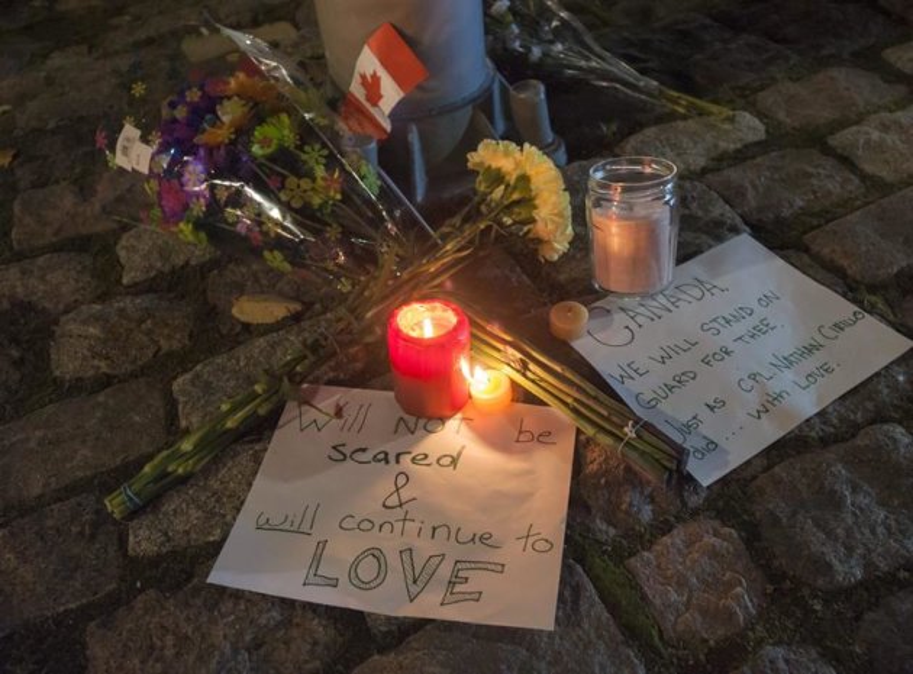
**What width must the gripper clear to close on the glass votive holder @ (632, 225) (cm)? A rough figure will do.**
9 cm

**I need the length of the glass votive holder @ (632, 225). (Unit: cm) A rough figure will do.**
13 cm

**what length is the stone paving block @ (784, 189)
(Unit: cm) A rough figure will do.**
17 cm

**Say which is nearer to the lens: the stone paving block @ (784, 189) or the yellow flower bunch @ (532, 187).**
The yellow flower bunch

